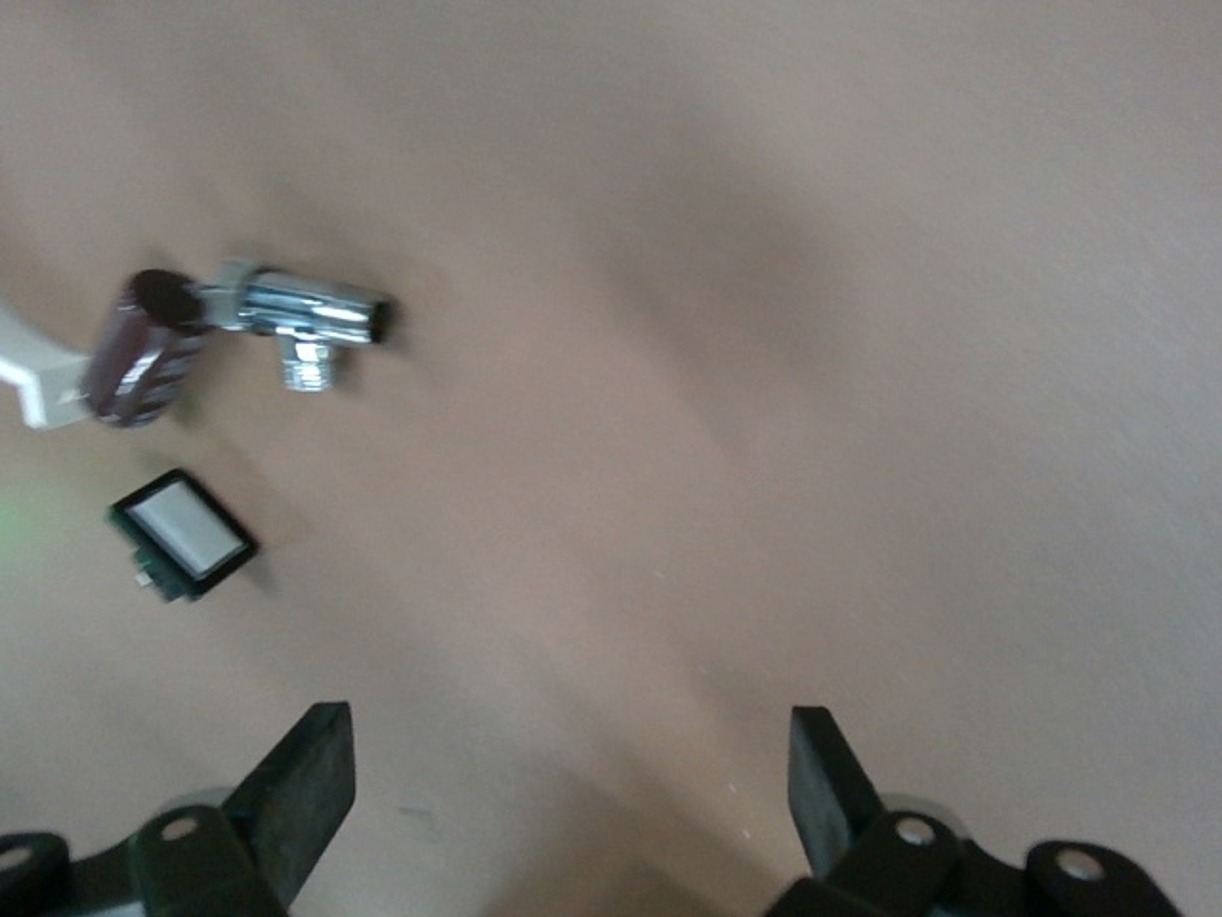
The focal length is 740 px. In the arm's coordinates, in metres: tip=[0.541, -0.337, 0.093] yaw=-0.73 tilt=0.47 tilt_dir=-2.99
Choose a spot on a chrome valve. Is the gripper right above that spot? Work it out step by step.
Chrome valve: at (285, 316)
Going straight down, the gripper lands at: (676, 527)
Gap right in the image ≈ -0.127 m
Gap up in the image ≈ 0.070 m
Image right, in the arm's axes = (cos(yaw), sin(yaw)) = (cos(-0.73), sin(-0.73)) = (0.745, -0.667)
Image up, in the arm's axes = (-sin(yaw), cos(yaw)) = (0.667, 0.745)
Move = gap right × image right + gap up × image up = -0.127 × (0.745, -0.667) + 0.070 × (0.667, 0.745) = (-0.048, 0.137) m
Target = tip + move = (0.541, -0.337) + (-0.048, 0.137) = (0.493, -0.200) m
Length of the move = √((-0.048)² + 0.137²) = 0.145 m
Lined up (within 0.02 m)? 0.145 ≥ 0.02, so no
